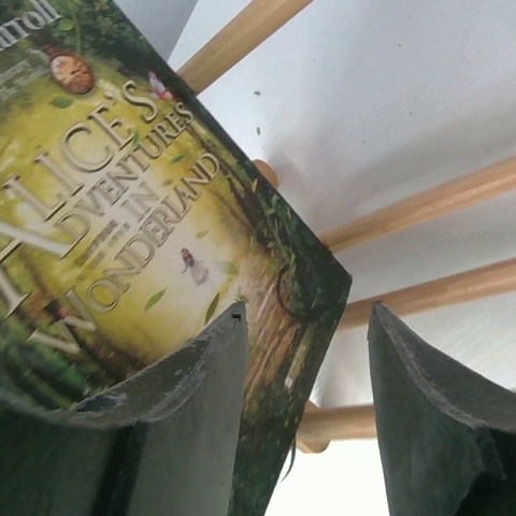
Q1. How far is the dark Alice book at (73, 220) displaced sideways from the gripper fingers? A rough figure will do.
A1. 9 centimeters to the left

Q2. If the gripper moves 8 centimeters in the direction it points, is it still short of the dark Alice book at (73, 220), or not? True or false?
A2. false

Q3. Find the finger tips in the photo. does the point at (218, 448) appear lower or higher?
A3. lower

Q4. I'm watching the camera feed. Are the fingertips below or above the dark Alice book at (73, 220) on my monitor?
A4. below

